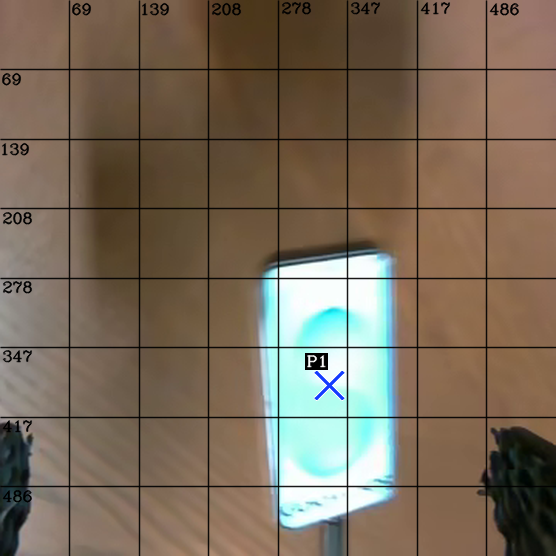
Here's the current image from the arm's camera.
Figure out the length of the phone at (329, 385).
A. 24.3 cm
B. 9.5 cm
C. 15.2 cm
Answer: C
